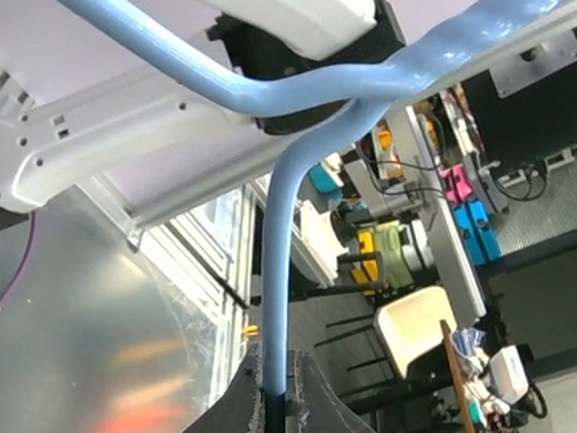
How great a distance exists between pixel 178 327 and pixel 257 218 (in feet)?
1.70

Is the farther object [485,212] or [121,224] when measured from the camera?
[485,212]

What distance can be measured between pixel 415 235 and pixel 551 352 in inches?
51.43

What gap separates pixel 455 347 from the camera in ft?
9.57

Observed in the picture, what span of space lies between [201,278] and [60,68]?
0.39 metres

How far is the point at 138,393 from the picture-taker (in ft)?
2.37

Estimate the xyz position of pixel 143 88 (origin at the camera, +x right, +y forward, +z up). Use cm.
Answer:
(-10.2, 43.6, 8.9)

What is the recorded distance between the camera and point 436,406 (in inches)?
143.34

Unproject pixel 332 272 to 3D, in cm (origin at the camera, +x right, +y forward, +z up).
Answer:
(10.9, 149.2, -14.1)

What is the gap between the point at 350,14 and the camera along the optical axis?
1.186ft

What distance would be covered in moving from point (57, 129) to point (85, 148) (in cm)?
2.4

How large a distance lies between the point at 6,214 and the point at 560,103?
0.70 meters

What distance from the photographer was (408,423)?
369.5cm

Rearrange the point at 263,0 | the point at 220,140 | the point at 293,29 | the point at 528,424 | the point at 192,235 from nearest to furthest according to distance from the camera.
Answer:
1. the point at 263,0
2. the point at 293,29
3. the point at 220,140
4. the point at 192,235
5. the point at 528,424

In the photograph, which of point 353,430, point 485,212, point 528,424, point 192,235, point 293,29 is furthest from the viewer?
point 485,212

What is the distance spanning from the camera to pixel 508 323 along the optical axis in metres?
4.49

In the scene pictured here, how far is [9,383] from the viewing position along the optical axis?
1.840 feet

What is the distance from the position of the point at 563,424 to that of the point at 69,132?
4.43m

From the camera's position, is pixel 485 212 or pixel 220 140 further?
pixel 485 212

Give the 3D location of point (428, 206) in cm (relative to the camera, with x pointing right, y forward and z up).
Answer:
(22.1, 95.2, 1.4)

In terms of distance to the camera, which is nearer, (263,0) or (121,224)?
(263,0)

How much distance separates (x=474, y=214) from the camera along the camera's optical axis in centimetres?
452.9

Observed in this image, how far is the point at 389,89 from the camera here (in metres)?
0.11
